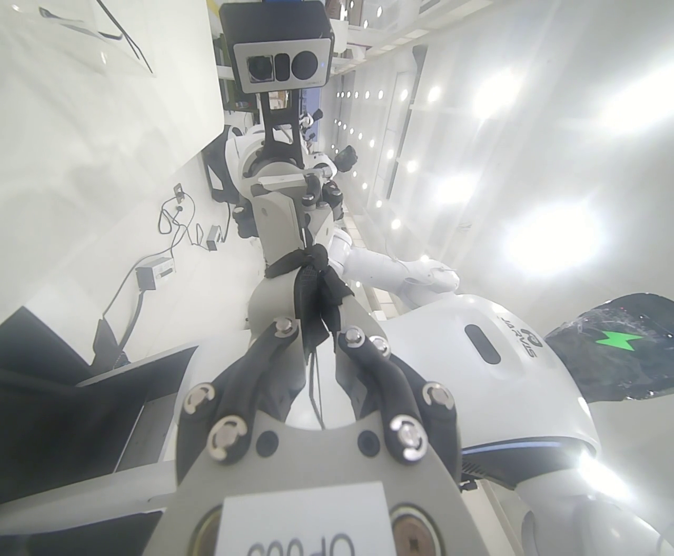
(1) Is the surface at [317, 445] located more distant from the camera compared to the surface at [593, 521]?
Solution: No.
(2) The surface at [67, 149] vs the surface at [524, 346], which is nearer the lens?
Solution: The surface at [67, 149].
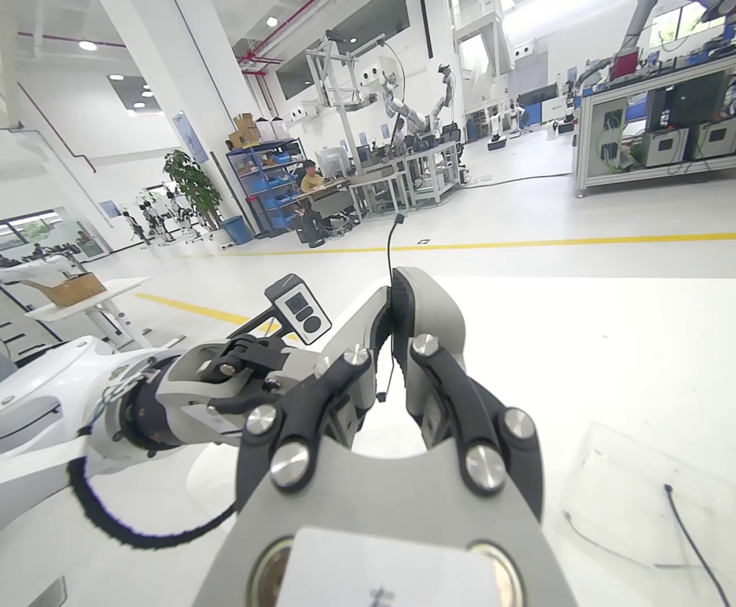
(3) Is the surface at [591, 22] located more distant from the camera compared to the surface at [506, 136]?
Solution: No.
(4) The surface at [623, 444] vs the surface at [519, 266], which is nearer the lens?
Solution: The surface at [623, 444].
